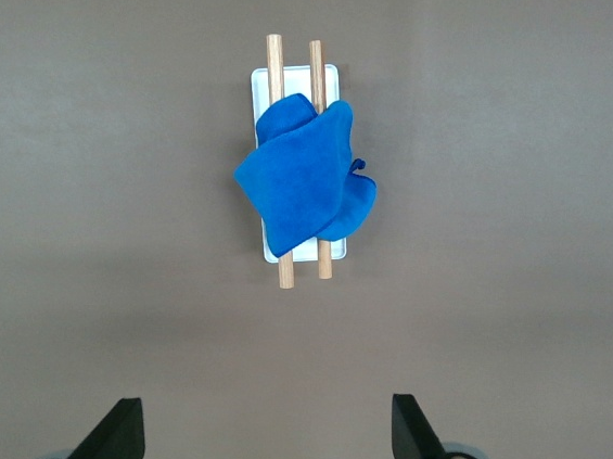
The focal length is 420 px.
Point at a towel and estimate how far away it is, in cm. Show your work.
Location: (298, 179)
Opposite edges: (279, 101), (323, 238)
Apparent size = sqrt((323 - 279)**2 + (238 - 101)**2) = 144 px
True size ~ 14.0 cm
Distance = focal length * true size / apparent size = 420 * 14.0 / 144 = 40.8 cm
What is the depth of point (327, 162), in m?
0.41
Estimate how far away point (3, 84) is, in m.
0.52
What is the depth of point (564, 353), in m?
0.56
